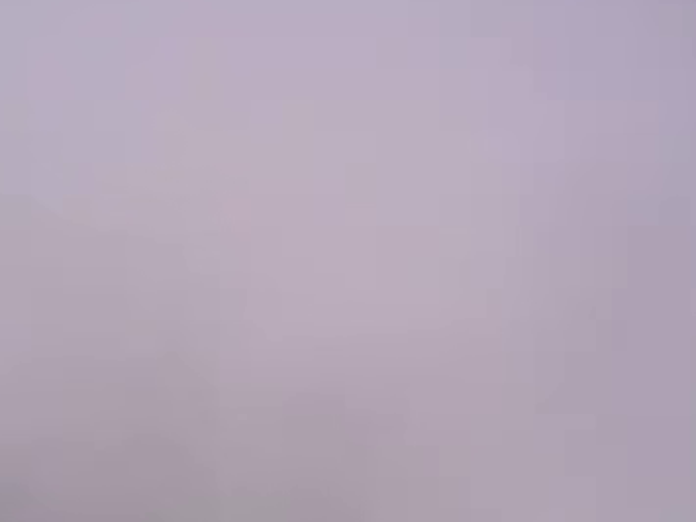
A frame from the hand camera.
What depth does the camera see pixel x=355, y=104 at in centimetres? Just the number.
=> 28.5
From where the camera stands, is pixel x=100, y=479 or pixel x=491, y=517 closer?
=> pixel x=100, y=479
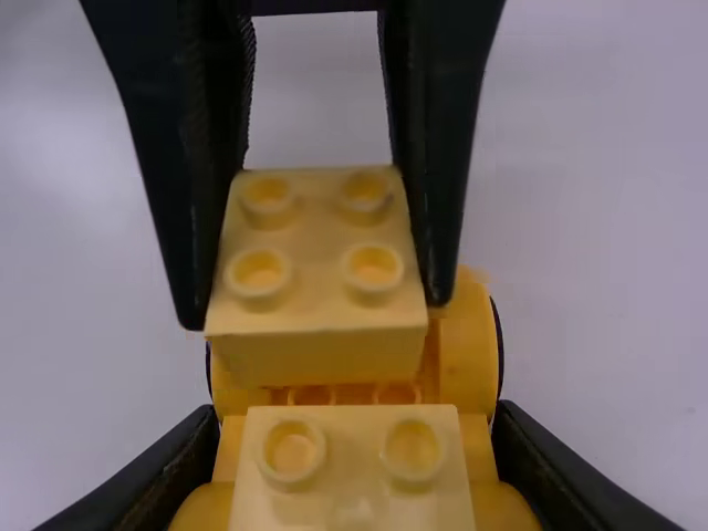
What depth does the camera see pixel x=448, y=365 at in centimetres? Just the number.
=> 8.0
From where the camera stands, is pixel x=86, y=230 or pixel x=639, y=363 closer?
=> pixel x=639, y=363
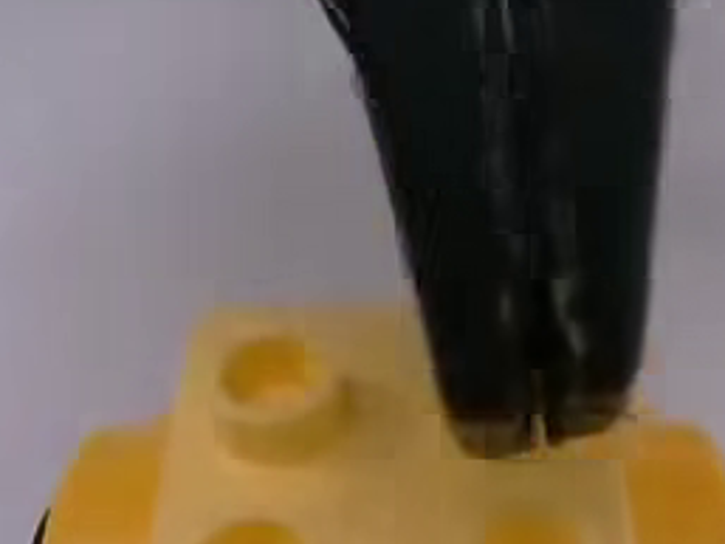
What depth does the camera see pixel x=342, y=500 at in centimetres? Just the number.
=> 7.1
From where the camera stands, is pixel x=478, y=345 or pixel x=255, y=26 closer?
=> pixel x=478, y=345
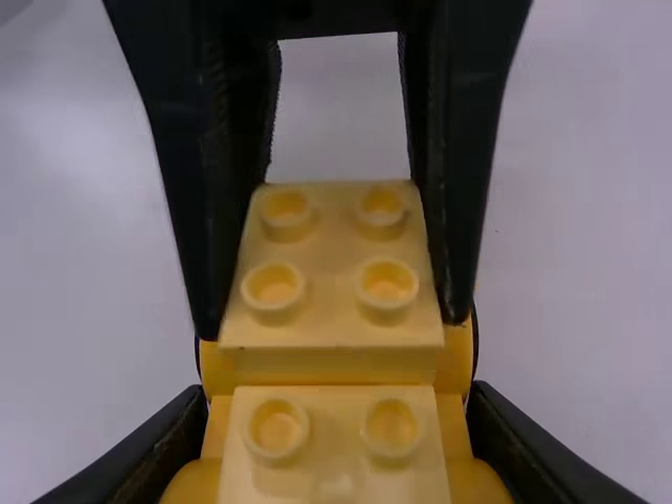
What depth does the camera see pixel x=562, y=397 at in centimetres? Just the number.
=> 10.2
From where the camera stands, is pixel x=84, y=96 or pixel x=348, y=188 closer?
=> pixel x=348, y=188
